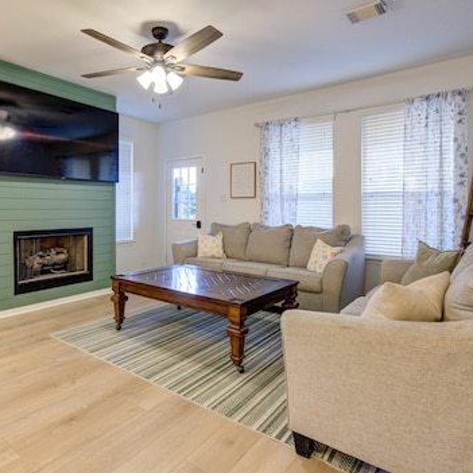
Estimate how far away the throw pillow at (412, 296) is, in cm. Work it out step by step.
Endpoints: (368, 298), (444, 299)
Real span ≈ 33.1 cm
Span in the image = √((444 - 368)² + (299 - 298)²) = 76 px
Focal length ≈ 360 px
Depth = focal length · real span / span in the image = 360 · 33.1 / 76 = 156.8 cm
